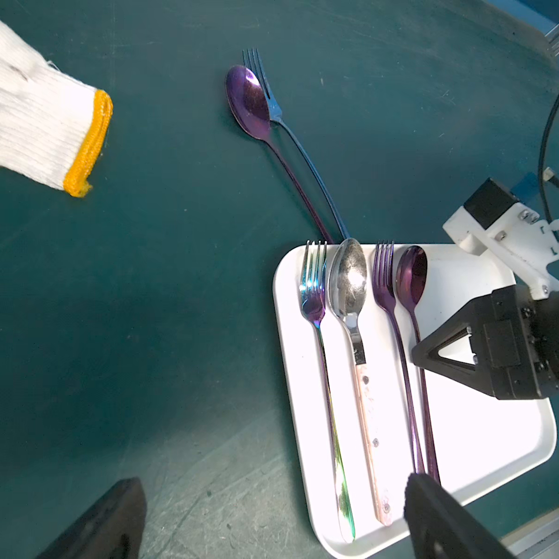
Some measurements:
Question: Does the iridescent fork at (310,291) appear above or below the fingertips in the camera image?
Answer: above

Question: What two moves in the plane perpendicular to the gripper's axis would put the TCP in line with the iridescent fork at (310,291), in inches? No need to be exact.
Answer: 1 inch to the right, 1 inch down

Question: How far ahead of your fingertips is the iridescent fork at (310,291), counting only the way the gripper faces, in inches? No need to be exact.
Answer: 6 inches

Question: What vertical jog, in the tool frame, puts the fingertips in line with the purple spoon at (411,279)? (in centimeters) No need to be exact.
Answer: 3 centimeters down

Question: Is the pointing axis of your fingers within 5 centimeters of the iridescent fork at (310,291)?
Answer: yes

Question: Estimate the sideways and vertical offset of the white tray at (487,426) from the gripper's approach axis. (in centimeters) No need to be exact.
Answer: 20 centimeters to the right, then 16 centimeters down

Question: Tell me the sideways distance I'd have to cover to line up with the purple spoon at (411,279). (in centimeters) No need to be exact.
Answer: 12 centimeters to the right

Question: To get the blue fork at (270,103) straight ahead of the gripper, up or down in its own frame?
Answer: up

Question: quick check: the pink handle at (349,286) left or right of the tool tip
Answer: right

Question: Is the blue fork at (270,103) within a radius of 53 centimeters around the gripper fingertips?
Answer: yes

